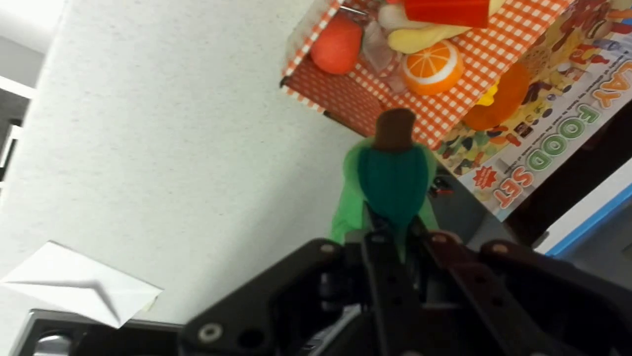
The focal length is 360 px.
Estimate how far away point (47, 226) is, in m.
0.41
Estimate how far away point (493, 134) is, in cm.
42.0
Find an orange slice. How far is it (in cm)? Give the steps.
Position in the image: (433, 67)
Edge pixels: (424, 49), (442, 92)
Size in pixels = √((442 − 424)² + (92 − 49)²) = 47 px
Actual size ≈ 4.5 cm
Distance from the camera = focal length × actual size / size in pixels = 360 × 4.5 / 47 = 34.5 cm
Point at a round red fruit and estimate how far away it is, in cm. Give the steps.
Position in the image: (336, 44)
Edge pixels: (323, 70), (356, 23)
Size in pixels = √((356 − 323)² + (70 − 23)²) = 57 px
Actual size ≈ 5.3 cm
Distance from the camera = focal length × actual size / size in pixels = 360 × 5.3 / 57 = 33.5 cm
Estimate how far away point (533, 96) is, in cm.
39.7
